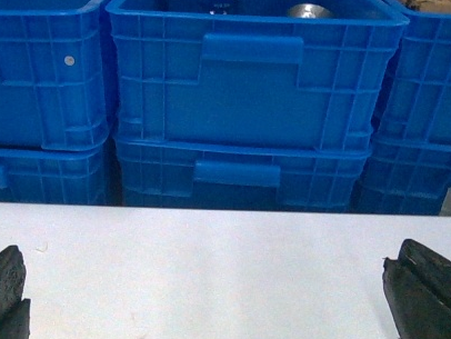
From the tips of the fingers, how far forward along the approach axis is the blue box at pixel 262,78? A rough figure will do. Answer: 39 cm or so.
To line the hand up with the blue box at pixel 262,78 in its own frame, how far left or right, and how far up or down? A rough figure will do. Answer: The gripper should go 9 cm right and 11 cm down.
